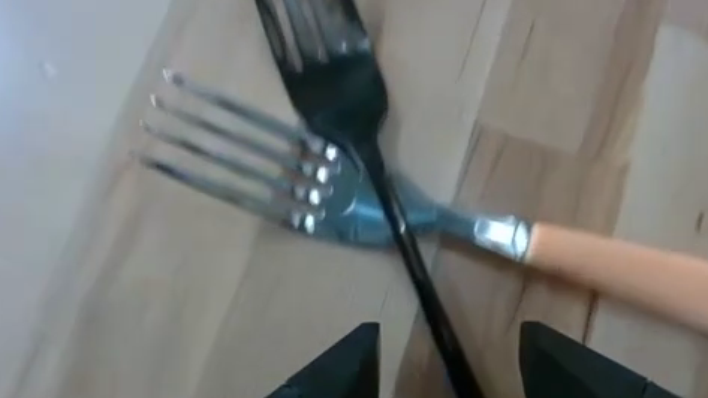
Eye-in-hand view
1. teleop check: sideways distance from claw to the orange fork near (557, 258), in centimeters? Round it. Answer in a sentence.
The lateral offset of the orange fork near (557, 258) from the gripper fingertips is 3 cm to the right.
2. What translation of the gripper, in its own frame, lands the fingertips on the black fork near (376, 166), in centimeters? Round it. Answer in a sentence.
Measured from the fingertips in the gripper's frame, the black fork near (376, 166) lies 2 cm to the left, 4 cm up and 3 cm forward.
